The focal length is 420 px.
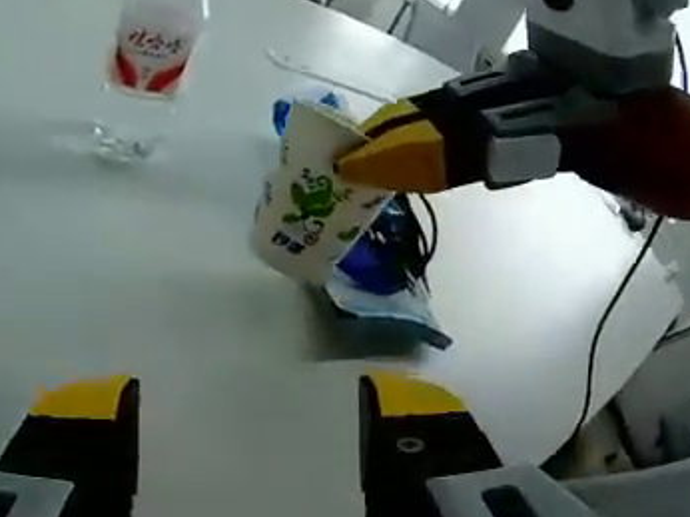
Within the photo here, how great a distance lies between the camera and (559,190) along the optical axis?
0.995 m

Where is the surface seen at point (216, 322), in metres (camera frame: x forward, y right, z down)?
(0.230, -0.071, 0.037)

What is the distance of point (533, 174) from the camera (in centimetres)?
16.6

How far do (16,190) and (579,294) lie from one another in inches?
27.50

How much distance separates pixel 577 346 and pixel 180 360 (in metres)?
0.471

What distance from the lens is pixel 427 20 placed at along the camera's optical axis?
5.160 ft

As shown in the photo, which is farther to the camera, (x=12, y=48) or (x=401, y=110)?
(x=12, y=48)

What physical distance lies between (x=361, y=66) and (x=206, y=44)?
1.208 ft

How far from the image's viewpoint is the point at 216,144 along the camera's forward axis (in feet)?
1.113

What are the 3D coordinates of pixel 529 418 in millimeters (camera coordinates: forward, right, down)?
(329, 167, 142)

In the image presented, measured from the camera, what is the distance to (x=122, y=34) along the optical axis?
0.197 metres

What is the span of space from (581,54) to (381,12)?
4157 millimetres

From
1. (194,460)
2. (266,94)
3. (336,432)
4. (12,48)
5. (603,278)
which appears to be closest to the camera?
(194,460)

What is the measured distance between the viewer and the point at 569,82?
0.567ft

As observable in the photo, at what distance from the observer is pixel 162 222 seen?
253 millimetres

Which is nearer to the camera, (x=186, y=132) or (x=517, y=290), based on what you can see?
(x=186, y=132)

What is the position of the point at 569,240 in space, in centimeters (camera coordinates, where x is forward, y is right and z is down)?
(74.4, 44.4, -1.8)

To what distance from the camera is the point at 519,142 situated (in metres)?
0.158

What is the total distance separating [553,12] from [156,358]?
25.7 cm

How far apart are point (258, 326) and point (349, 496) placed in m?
0.114

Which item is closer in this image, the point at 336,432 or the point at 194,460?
the point at 194,460

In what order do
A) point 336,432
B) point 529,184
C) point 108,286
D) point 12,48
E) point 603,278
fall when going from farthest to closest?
point 529,184
point 603,278
point 12,48
point 336,432
point 108,286

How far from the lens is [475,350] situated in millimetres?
347
